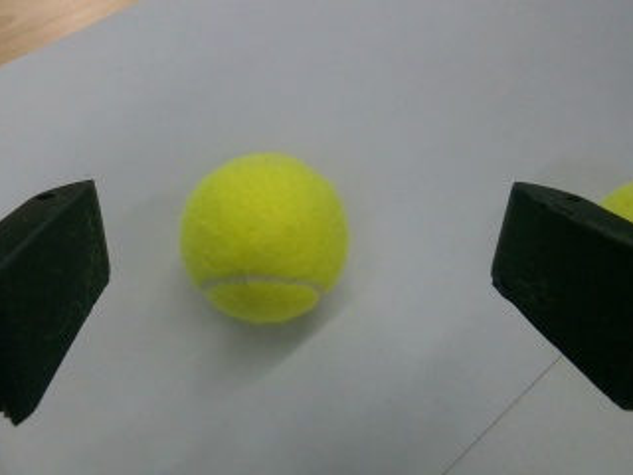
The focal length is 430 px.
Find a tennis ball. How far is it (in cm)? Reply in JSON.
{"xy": [266, 232], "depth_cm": 14.3}
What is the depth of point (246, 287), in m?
0.148
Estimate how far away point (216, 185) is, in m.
0.154
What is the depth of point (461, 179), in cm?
22.7
